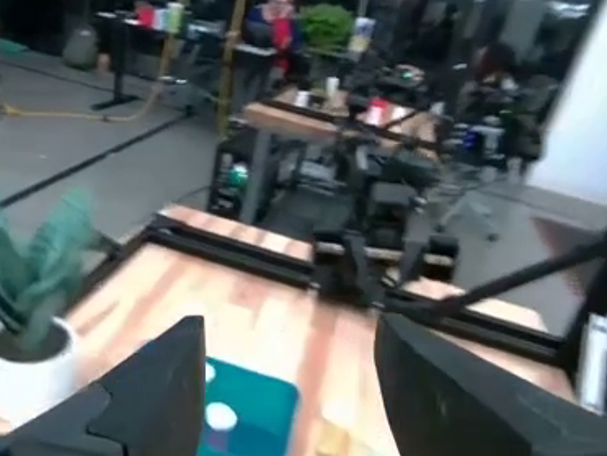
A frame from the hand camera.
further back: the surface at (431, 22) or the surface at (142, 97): the surface at (142, 97)
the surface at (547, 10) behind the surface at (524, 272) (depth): 9 feet
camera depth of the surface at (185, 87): 17 feet
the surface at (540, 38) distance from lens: 13 feet
